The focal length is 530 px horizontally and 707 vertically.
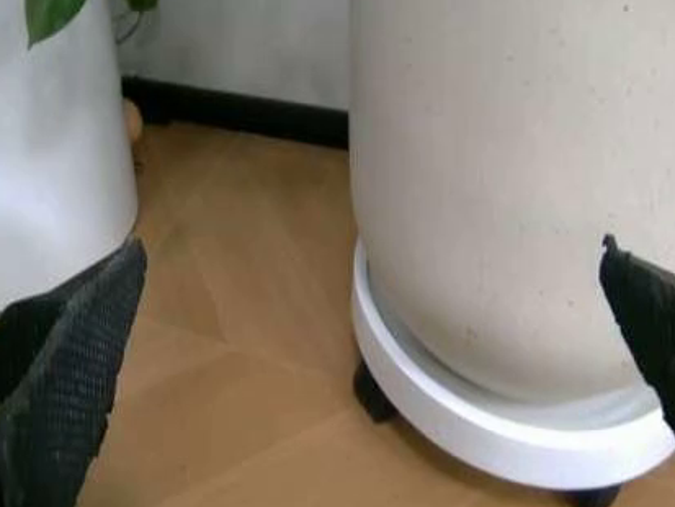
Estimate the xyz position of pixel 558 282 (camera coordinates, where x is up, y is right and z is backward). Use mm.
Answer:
(-16, 159, -389)

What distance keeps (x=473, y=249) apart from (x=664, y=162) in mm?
131

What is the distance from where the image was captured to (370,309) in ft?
1.908

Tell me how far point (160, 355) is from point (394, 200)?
1.258 ft

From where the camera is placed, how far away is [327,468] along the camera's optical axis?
1.896 ft

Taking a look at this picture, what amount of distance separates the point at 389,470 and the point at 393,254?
7.76 inches

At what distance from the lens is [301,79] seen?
3.288ft

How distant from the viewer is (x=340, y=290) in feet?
2.505

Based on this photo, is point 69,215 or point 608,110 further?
point 69,215

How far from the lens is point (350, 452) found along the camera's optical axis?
59.2cm

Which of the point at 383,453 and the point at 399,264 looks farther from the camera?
the point at 383,453

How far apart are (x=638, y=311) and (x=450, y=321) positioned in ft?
1.152

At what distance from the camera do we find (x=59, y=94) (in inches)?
26.14

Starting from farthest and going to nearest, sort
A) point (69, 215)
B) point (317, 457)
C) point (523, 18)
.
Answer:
point (69, 215) > point (317, 457) > point (523, 18)

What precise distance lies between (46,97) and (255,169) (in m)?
0.397

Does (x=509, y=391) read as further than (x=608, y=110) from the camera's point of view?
Yes

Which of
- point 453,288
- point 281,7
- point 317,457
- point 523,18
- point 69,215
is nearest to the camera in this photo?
point 523,18

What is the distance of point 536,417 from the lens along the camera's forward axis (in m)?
0.473

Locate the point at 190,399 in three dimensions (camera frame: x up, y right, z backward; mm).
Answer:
(-134, -179, -637)

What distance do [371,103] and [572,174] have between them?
17.6 cm

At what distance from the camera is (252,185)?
0.949 m

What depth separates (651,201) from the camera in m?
0.349

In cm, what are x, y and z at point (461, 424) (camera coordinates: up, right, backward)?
(-11.8, 11.3, -49.1)
